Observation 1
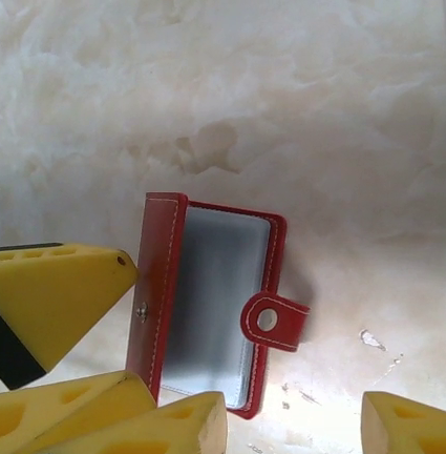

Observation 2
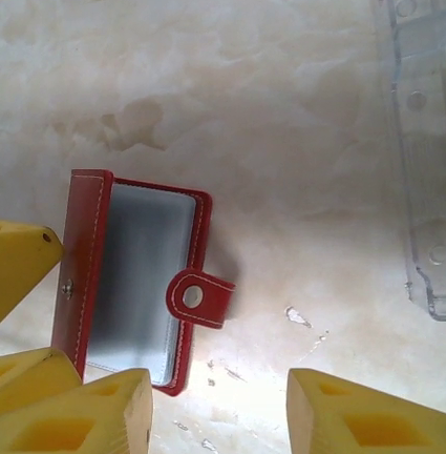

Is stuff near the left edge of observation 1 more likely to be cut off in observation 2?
Yes
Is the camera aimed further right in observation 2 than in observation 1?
Yes
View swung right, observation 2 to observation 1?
No
